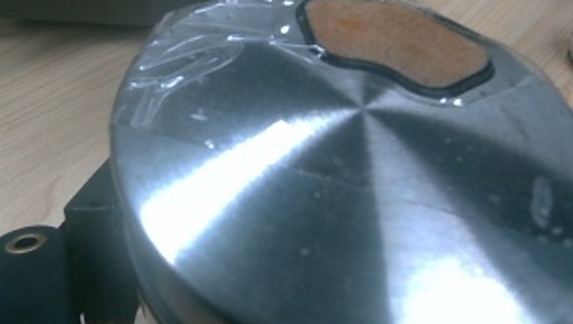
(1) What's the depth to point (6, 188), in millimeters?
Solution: I'd say 151 millimeters.
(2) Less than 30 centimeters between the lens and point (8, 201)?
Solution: Yes.
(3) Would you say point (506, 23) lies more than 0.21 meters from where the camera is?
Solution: Yes.
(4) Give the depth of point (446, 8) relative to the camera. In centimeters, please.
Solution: Roughly 29 centimeters.
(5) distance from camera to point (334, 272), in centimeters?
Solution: About 6 centimeters from the camera.
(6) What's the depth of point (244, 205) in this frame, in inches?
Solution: The depth is 3 inches.
